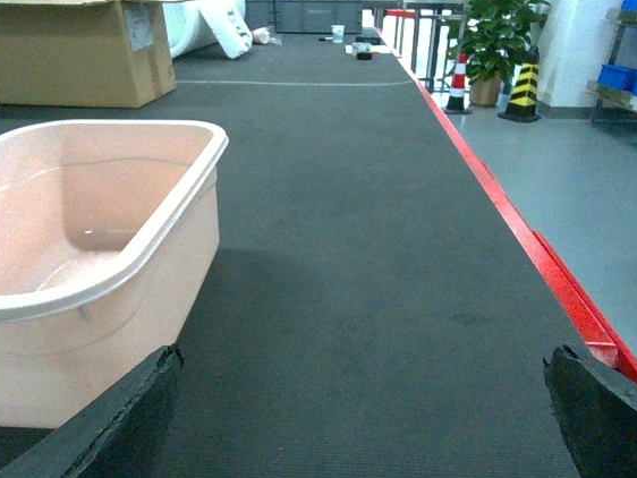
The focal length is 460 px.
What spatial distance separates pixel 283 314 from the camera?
17.89 inches

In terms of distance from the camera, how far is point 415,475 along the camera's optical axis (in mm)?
306

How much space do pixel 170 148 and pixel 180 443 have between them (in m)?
0.322

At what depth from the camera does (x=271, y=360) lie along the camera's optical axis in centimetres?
39.8

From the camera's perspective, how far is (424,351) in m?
0.407

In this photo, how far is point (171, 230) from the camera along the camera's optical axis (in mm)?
343

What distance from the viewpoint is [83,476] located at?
68 millimetres

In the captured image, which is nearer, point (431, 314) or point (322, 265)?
point (431, 314)

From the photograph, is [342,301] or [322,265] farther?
[322,265]

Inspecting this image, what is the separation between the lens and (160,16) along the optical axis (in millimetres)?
1291

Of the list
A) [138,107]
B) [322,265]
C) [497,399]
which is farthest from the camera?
[138,107]

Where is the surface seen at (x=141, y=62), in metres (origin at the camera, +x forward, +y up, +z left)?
(1.193, 0.458, 0.462)

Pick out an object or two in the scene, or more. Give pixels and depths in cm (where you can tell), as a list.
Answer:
- box (62, 338): 25.7 cm
- potted plant (500, 19)

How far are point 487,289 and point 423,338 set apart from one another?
0.117 meters

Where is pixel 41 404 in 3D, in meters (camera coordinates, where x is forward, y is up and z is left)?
(0.295, -0.110, 0.183)

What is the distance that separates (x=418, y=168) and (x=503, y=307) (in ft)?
1.375

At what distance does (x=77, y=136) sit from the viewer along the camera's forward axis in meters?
0.510

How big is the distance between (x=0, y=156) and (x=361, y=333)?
0.396 m
